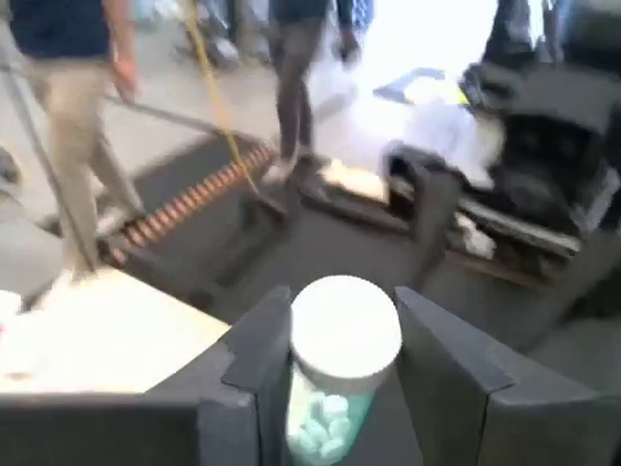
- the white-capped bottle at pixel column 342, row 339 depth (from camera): 0.09 metres
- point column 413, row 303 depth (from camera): 0.09 metres
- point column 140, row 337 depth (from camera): 0.31 metres
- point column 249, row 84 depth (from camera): 3.63 metres
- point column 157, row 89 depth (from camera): 3.39 metres
